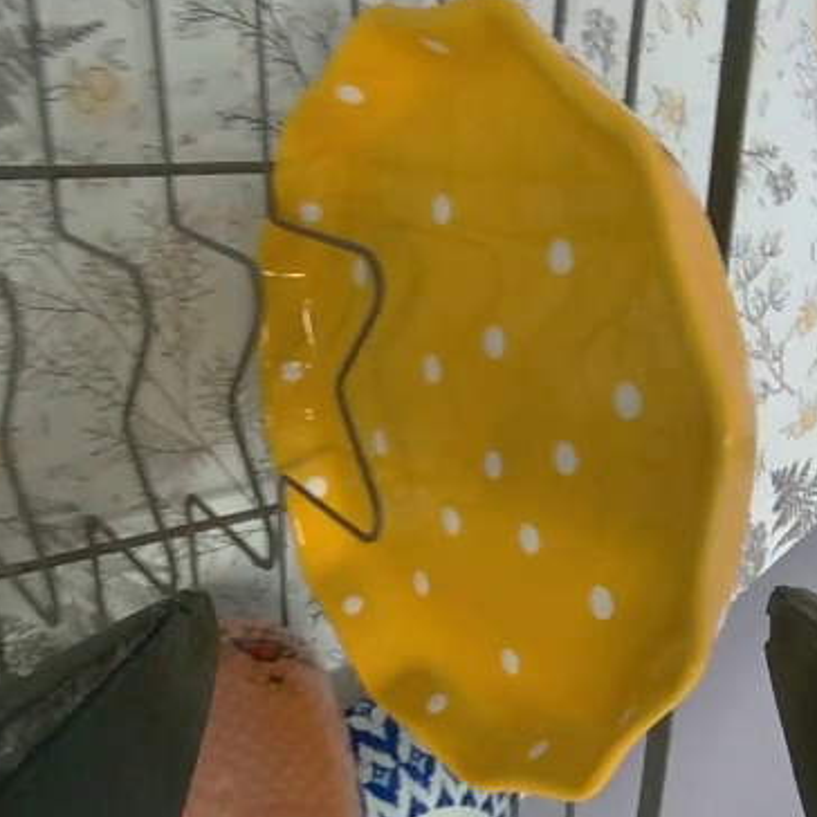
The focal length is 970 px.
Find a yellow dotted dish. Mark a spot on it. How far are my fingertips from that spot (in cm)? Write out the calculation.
Where the fingertips would meet: pixel (488, 606), depth ≈ 14.9 cm
Yellow dotted dish: pixel (546, 384), depth ≈ 22.4 cm
Ahead = object depth − fingertip depth = 22.4 − 14.9 = 7.5 cm
Right of the fingertips ≈ 1.3 cm
Down from the fingertips ≈ -4.2 cm
Straight-line distance = √(ahead² + right² + down²) = √(7.5² + 1.3² + (-4.2)²) = 8.7 cm
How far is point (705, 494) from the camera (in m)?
0.180
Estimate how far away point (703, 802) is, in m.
0.483
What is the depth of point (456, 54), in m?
0.214
